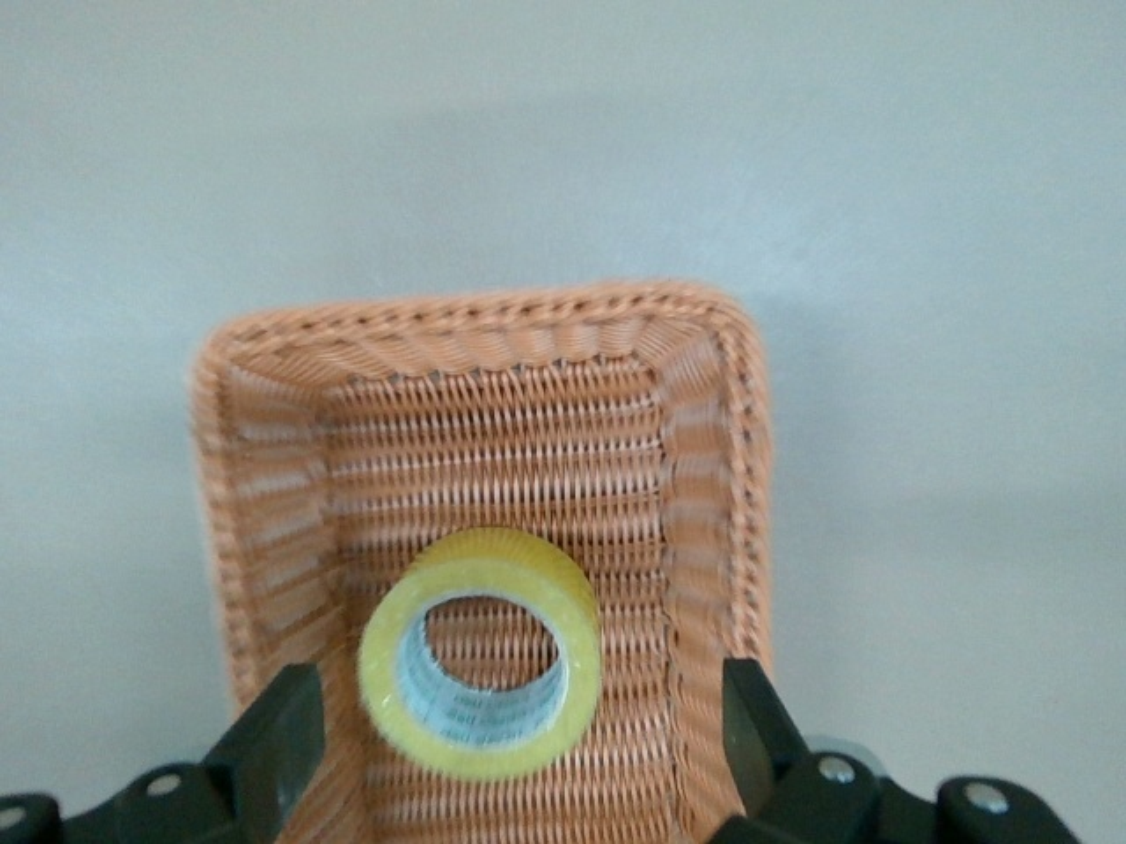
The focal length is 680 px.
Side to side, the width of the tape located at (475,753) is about 0.111 m.
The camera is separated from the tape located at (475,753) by 0.321 m.
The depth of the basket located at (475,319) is 0.282 m.
